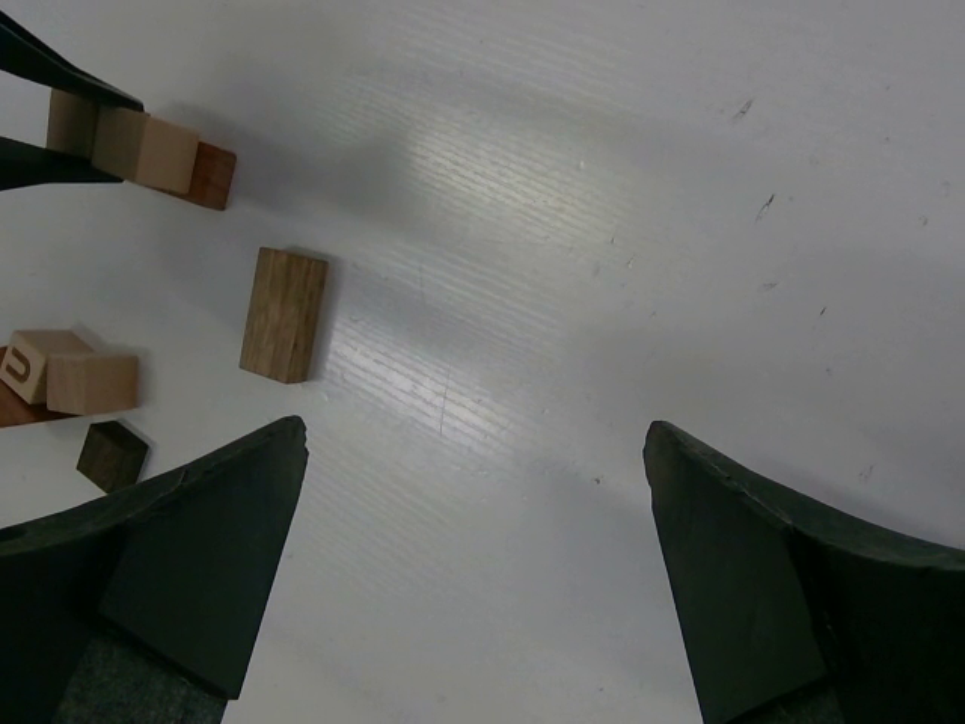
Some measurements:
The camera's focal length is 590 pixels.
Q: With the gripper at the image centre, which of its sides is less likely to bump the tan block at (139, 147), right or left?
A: Right
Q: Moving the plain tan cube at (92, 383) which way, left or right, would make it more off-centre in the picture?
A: Left
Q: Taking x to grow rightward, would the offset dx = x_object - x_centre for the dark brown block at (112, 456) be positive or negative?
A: Negative
